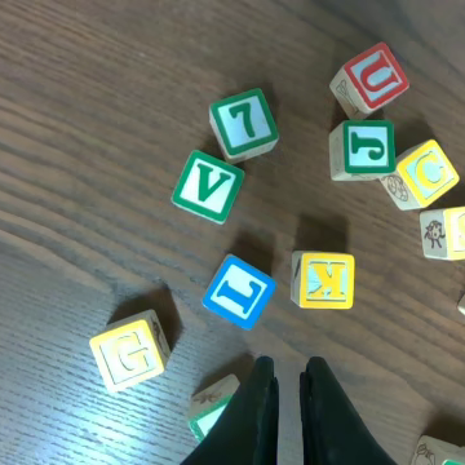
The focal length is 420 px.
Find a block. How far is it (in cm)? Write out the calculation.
Pixel: (370, 82)
Opposite edges: (339, 101), (396, 63)
Apparent size = √((396 - 339)² + (101 - 63)²) = 69 px
Physical size ≈ 3.8 cm
Distance from the camera = focal length × physical size / apparent size = 420 × 3.8 / 69 = 23.1 cm
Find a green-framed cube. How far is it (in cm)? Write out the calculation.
Pixel: (240, 118)
Opposite edges: (233, 96), (254, 155)
Apparent size = √((254 - 233)² + (155 - 96)²) = 63 px
Physical size ≈ 3.3 cm
Distance from the camera = focal length × physical size / apparent size = 420 × 3.3 / 63 = 22.0 cm
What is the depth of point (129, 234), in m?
0.242
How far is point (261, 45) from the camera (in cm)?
25.5
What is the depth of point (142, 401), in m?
0.243
